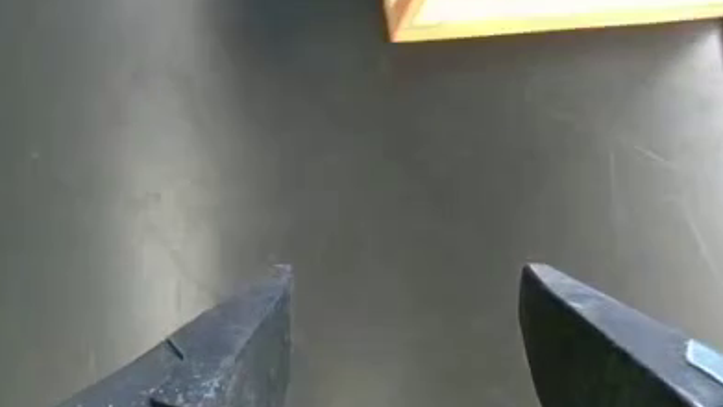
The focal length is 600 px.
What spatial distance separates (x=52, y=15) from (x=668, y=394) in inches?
15.72

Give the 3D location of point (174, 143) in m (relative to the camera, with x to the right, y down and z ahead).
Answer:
(-0.112, -0.036, 0.366)

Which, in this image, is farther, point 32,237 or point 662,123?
point 662,123

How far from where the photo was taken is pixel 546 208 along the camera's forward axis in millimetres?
390

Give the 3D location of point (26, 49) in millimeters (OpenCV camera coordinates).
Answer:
(-201, -93, 363)

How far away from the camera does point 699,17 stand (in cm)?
42.0

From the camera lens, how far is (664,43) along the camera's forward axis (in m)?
0.419

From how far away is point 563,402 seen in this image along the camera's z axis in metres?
0.091

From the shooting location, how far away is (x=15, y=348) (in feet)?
1.109

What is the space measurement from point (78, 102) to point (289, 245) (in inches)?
5.99

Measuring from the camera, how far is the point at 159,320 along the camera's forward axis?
35.0cm

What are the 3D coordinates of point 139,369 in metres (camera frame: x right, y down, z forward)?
(-0.025, 0.019, 0.070)

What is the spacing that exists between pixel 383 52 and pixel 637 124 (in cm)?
17.9

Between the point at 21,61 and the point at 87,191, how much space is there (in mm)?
89

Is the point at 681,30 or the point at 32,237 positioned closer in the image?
the point at 32,237

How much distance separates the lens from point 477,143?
15.37 inches

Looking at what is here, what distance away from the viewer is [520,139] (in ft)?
1.294

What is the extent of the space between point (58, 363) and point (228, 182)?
0.138 m

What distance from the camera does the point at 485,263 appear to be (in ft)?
1.244

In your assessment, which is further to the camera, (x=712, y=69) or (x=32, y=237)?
(x=712, y=69)

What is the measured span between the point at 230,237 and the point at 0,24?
189 millimetres
